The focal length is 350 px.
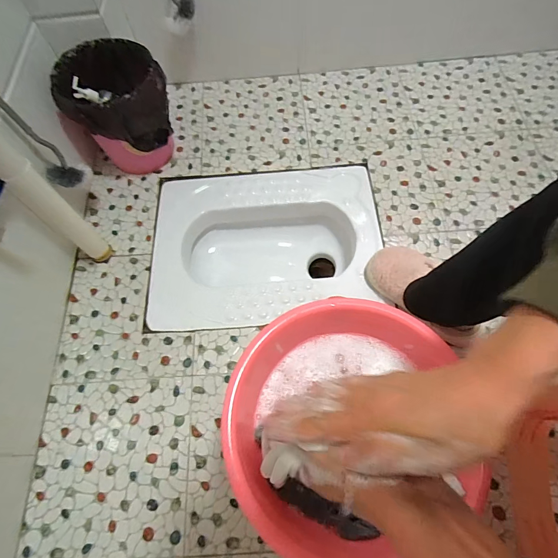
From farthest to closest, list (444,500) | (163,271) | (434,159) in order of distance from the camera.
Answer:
(434,159), (163,271), (444,500)

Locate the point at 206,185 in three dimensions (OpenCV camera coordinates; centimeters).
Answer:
(-19.2, -25.0, 93.9)

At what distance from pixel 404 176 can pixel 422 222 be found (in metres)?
0.145

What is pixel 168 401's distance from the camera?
2.337ft

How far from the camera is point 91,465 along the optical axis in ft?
2.185

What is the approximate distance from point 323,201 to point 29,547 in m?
0.915

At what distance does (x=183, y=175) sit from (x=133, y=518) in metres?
0.781

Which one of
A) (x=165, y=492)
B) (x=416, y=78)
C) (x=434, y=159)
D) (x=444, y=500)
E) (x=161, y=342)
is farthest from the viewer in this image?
(x=416, y=78)

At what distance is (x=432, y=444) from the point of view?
21.7 centimetres

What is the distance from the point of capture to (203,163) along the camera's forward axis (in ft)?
3.188

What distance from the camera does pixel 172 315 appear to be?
79.4cm

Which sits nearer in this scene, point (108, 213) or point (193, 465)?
point (193, 465)

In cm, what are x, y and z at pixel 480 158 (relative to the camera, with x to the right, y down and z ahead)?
(52.8, -31.6, 92.7)

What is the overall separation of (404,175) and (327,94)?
1.167 feet

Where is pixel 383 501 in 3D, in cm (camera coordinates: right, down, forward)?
(6.9, 14.7, 23.3)

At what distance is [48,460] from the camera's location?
26.58 inches

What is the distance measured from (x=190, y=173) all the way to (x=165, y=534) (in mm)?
809

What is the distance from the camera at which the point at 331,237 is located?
1.006 meters

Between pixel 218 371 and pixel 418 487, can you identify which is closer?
pixel 418 487

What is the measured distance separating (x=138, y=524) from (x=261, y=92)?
3.614 ft

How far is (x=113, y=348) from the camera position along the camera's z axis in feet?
2.507

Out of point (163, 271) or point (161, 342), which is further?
point (163, 271)

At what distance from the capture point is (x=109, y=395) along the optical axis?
72.1 centimetres
